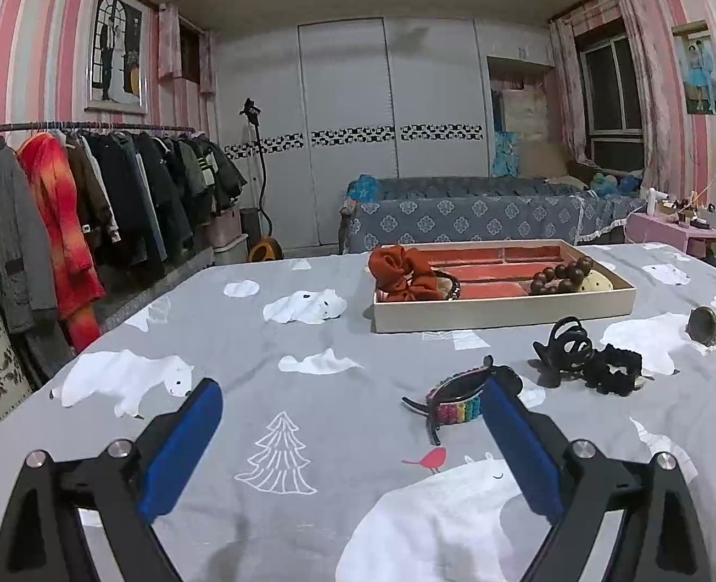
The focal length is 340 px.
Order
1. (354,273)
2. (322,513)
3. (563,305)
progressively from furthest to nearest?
(354,273) > (563,305) > (322,513)

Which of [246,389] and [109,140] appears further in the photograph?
[109,140]

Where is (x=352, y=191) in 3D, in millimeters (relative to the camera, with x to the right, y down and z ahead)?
(-48, -864, 2858)

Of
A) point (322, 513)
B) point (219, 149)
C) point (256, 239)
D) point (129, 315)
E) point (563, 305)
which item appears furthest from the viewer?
point (256, 239)

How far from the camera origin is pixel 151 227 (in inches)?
58.90

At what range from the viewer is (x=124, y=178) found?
1.280 metres

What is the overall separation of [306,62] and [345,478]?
3816 millimetres

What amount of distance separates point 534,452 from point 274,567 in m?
0.145

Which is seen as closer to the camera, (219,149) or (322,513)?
(322,513)

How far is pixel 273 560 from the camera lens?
13.1cm

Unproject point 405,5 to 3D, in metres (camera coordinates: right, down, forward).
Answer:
(0.536, -3.056, 2.642)

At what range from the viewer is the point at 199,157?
2.042 metres

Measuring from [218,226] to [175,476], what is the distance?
2909 mm

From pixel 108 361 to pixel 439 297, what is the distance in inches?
15.40

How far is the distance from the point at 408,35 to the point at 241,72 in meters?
1.866

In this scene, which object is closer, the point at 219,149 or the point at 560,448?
the point at 560,448

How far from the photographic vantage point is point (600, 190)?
6.408 feet

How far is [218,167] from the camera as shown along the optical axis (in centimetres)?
230.4

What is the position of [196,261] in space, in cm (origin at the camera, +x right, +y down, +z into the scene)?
(-118.3, -21.3, 227.3)

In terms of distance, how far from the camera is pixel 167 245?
1.717m

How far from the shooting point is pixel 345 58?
2.962m

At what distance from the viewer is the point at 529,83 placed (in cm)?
310.6

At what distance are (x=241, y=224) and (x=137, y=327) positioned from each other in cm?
306.7
